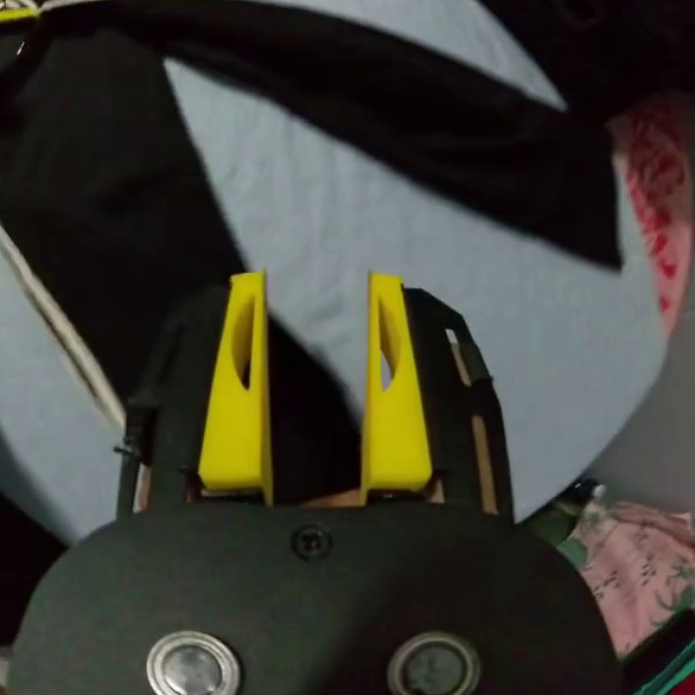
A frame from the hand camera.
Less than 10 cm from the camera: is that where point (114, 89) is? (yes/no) No.
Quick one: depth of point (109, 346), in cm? Its depth is about 23.8 cm.
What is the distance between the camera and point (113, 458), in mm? Roughly 243 mm.
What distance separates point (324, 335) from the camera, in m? About 0.261 m.
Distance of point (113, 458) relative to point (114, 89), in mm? Roughly 379 mm in a straight line.
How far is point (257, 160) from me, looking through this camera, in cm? That's 25.4 cm.
